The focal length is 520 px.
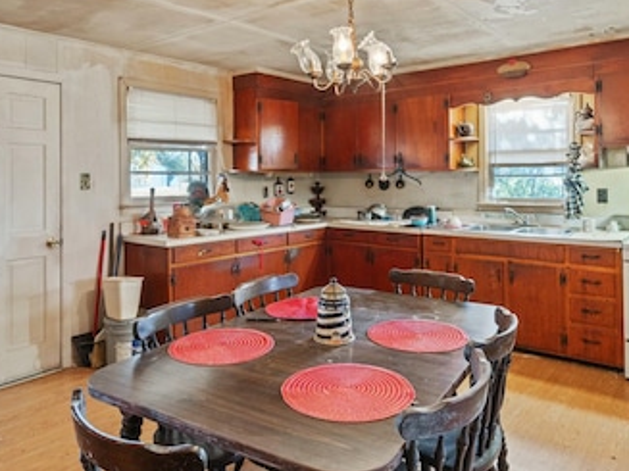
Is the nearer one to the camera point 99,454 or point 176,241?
point 99,454

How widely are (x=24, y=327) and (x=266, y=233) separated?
192 centimetres

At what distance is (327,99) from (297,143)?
0.65m

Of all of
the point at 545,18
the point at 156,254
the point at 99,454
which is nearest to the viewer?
the point at 99,454

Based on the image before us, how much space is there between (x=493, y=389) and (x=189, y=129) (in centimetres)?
359

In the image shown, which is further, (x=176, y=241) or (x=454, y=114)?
(x=454, y=114)

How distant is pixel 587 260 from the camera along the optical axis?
3795mm

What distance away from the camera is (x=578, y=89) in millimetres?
4060

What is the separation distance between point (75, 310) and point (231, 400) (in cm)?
291

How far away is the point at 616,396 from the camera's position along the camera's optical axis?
3411 millimetres

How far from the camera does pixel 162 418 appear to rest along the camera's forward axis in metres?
1.49

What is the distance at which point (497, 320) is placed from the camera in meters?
2.10

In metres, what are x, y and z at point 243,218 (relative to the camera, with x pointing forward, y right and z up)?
(4.85, -0.66, 0.18)

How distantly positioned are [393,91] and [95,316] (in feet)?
10.9

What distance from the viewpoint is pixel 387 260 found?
15.7 feet

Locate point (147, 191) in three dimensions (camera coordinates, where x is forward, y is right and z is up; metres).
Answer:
(4.41, -1.42, 0.39)

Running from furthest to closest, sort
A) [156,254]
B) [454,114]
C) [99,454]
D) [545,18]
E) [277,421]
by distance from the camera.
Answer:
[454,114] → [156,254] → [545,18] → [277,421] → [99,454]

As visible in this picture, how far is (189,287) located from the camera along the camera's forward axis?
13.2 feet

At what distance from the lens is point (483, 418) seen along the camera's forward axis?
1826mm

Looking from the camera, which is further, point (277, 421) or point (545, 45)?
point (545, 45)

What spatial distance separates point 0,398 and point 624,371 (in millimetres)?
4116

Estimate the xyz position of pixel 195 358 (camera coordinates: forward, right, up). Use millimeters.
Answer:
(1890, -418, -418)

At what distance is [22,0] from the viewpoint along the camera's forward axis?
9.39ft
